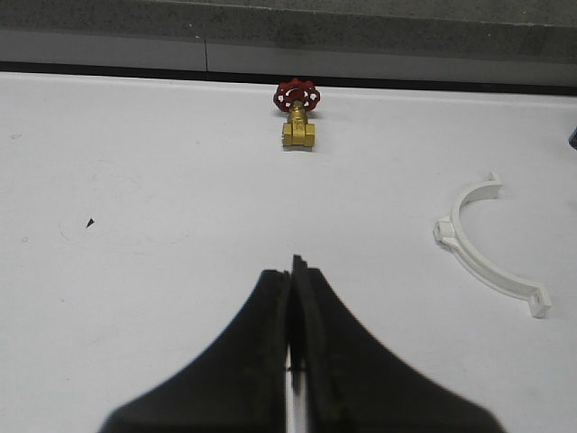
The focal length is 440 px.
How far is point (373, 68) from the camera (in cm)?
55.3
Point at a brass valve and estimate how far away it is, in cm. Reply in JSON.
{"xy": [297, 96], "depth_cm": 49.2}
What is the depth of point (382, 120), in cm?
52.2
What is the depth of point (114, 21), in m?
0.486
